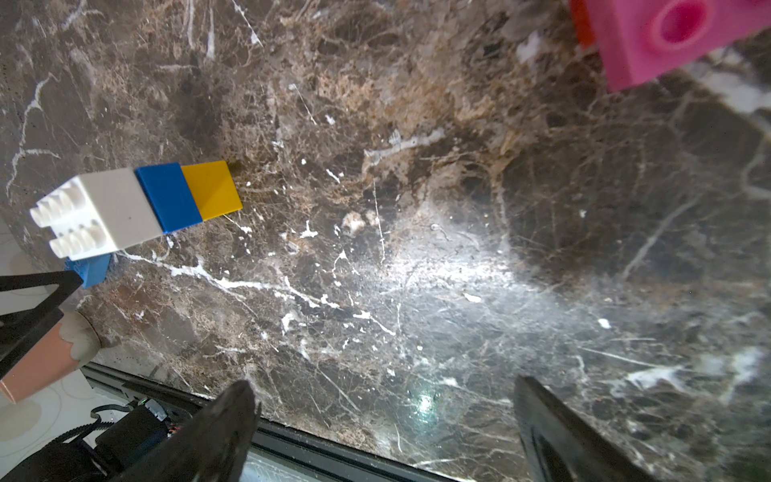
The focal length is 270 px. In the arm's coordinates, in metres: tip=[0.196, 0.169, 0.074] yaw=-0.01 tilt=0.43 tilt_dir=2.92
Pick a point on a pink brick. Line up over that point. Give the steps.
Pink brick: at (654, 35)
Going straight down, the gripper lands at: (435, 293)
Offset right in the image ≈ 0.053 m
Offset up in the image ≈ 0.100 m
Image right, in the arm's axes = (cos(yaw), sin(yaw)) = (cos(-0.01), sin(-0.01)) = (1.000, -0.010)
Image up, in the arm's axes = (-sin(yaw), cos(yaw)) = (0.010, 1.000)
Move = offset right * image right + offset up * image up = 0.053 * (1.000, -0.010) + 0.100 * (0.010, 1.000) = (0.054, 0.099) m
Goal = tip + move = (0.196, 0.169) + (0.054, 0.099) = (0.250, 0.268) m
Distance to move = sqrt(0.054^2 + 0.099^2) = 0.113 m
Lined up before moving (within 0.02 m)? 0.113 >= 0.02, so no
